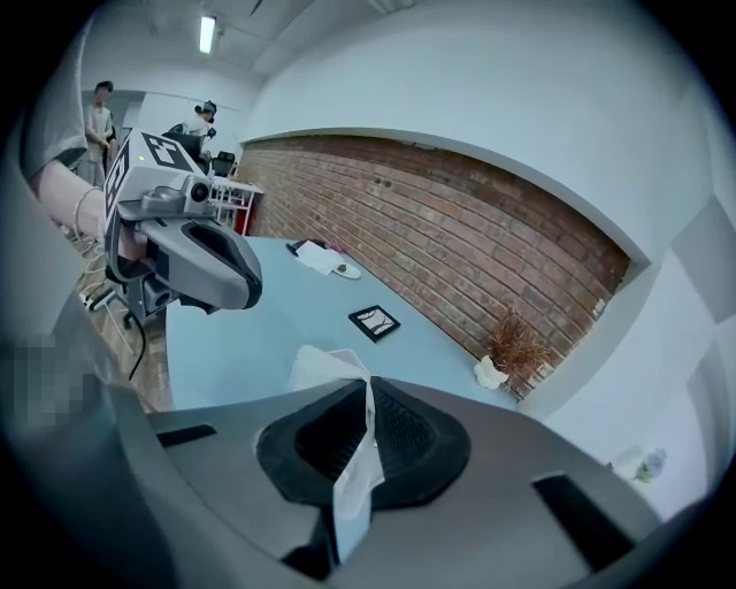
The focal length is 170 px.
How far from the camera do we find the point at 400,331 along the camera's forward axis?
1.876 ft

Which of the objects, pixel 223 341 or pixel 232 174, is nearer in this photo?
pixel 223 341

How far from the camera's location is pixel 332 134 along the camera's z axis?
3.039 ft

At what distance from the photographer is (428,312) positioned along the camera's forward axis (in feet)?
2.457

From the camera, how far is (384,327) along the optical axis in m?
0.537

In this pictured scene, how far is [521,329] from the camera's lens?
41.7 centimetres

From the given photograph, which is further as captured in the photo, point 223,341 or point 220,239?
point 223,341

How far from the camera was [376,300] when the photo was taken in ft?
2.232

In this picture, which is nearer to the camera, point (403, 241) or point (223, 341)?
point (223, 341)

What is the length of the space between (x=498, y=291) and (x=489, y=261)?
0.390 ft

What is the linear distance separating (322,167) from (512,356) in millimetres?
1521

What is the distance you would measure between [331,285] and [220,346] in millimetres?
416

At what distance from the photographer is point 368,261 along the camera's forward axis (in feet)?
3.028

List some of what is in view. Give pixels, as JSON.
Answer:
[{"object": "tissue", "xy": [353, 477]}]

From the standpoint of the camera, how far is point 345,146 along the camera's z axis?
3.107ft

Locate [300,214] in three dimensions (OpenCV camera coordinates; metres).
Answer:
(-0.563, -0.643, 1.296)

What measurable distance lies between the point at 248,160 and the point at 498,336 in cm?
414.9

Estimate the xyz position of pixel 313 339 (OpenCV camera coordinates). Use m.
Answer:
(-0.131, 0.109, 0.386)
